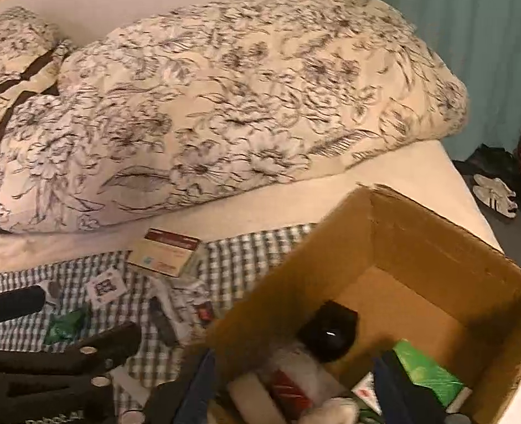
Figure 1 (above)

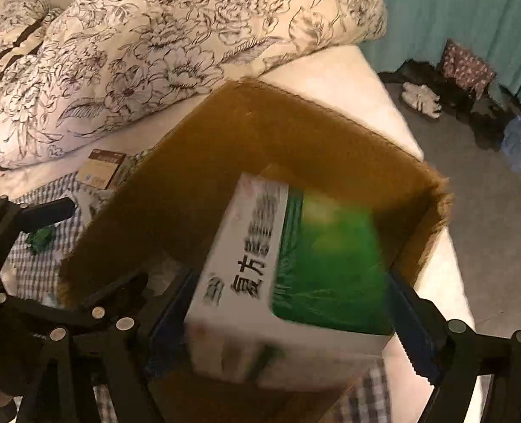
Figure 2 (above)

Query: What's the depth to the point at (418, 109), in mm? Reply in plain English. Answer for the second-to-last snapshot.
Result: The depth is 439mm.
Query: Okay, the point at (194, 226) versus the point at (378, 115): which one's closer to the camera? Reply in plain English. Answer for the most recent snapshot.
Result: the point at (194, 226)
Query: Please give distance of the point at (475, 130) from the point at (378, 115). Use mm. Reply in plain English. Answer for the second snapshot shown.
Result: Roughly 1034mm in a straight line.
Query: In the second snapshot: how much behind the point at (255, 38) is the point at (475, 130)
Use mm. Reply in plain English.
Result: Just about 502mm.
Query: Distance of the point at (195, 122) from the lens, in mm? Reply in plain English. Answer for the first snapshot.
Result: About 433mm.
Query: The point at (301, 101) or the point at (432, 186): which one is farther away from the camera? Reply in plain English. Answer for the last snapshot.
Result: The point at (301, 101) is deeper.
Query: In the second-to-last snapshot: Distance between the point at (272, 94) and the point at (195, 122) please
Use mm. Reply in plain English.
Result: Around 107mm.
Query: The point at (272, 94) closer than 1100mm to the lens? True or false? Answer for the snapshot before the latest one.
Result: true
